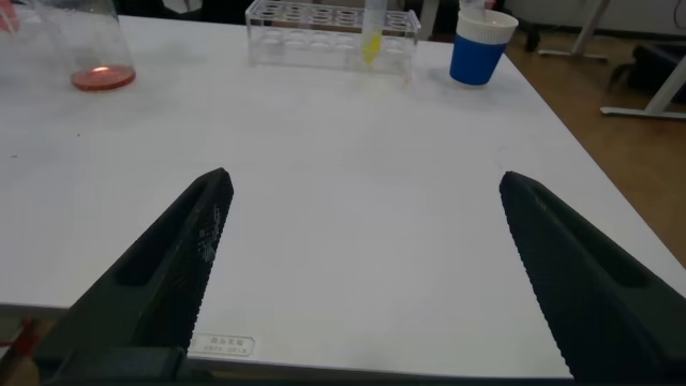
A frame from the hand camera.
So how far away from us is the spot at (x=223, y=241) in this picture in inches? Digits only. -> 10.9
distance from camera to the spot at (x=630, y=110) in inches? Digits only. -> 79.4
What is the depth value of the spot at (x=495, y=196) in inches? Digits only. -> 13.4
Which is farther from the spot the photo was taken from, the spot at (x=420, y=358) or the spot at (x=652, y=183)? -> spot at (x=652, y=183)
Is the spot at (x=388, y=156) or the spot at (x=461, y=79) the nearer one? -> spot at (x=388, y=156)
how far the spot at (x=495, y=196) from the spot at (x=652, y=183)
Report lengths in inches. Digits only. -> 70.3
